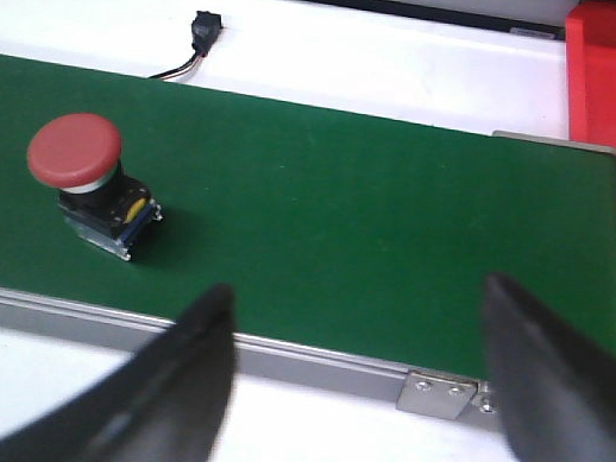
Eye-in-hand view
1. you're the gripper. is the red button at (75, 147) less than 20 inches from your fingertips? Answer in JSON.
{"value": true}
